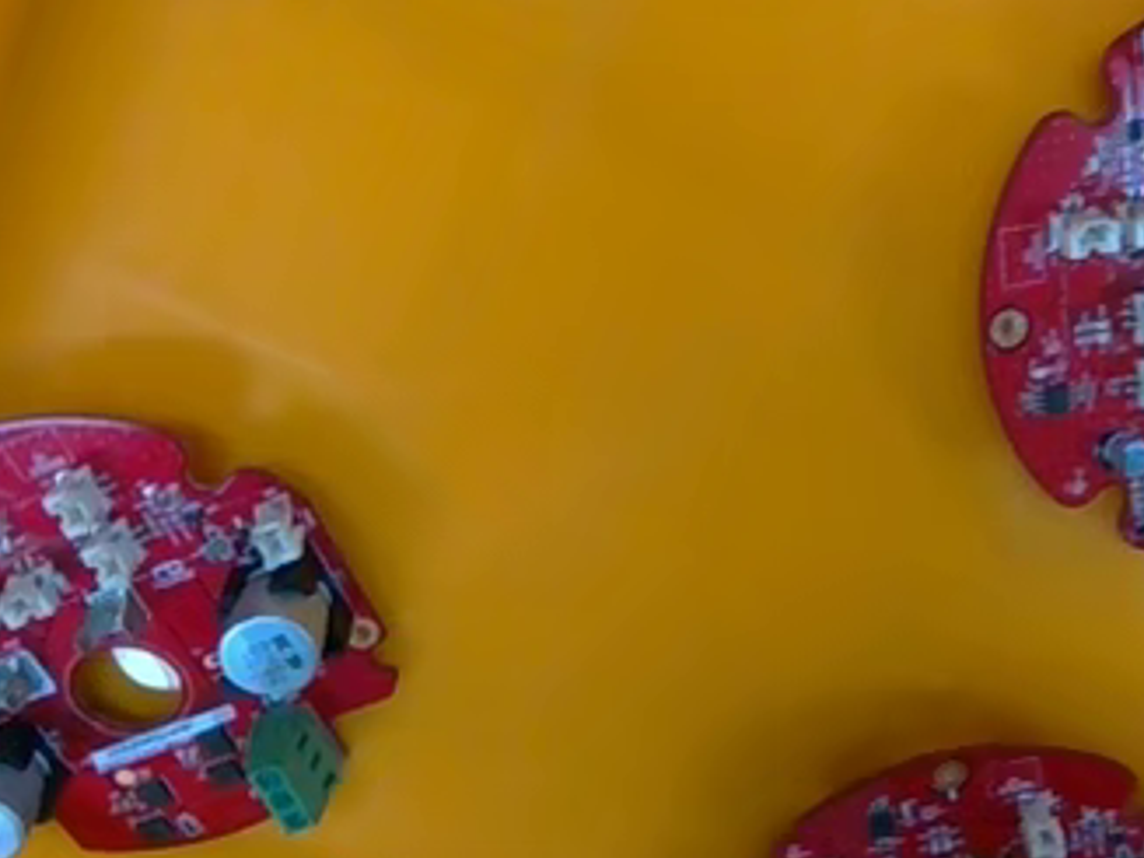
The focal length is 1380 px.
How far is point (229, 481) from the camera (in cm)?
22.3
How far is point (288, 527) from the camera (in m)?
0.22
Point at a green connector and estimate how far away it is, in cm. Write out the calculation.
Pixel: (292, 761)
Edges: (255, 726), (326, 798)
Size in the image = √((326 - 255)² + (798 - 726)²) = 101 px
Real size ≈ 1.8 cm
Depth = focal length · real size / size in the image = 1380 · 1.8 / 101 = 24.6 cm
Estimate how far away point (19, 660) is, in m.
0.23
